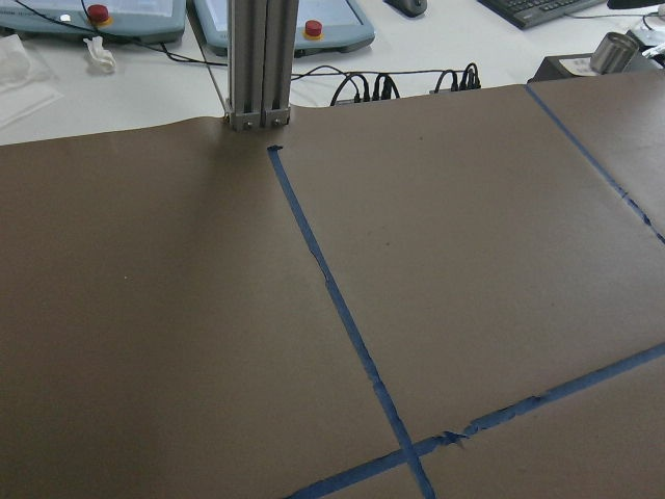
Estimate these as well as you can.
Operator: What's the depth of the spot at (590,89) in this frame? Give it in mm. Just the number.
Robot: 724
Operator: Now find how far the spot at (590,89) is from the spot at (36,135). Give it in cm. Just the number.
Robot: 78.5
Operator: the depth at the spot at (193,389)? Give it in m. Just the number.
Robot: 0.369
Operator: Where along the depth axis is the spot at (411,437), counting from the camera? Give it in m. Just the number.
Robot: 0.374
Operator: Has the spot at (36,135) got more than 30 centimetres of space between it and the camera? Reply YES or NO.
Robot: YES
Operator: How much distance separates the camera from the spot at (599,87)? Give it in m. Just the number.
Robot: 0.732
